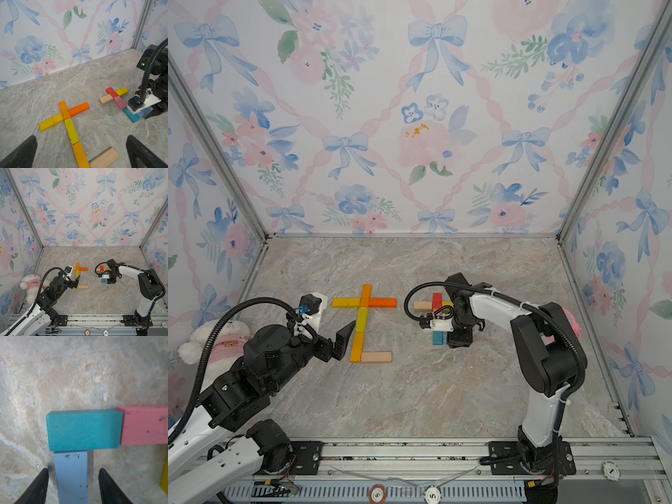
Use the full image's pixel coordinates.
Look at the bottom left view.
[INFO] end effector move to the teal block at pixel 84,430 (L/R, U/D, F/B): 0.3 in to the right, 1.8 in up, 0.1 in forward
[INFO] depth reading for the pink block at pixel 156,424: 3.0 in
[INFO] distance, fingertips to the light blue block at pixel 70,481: 0.4 in
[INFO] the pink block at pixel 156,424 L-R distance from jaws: 2.6 in to the right
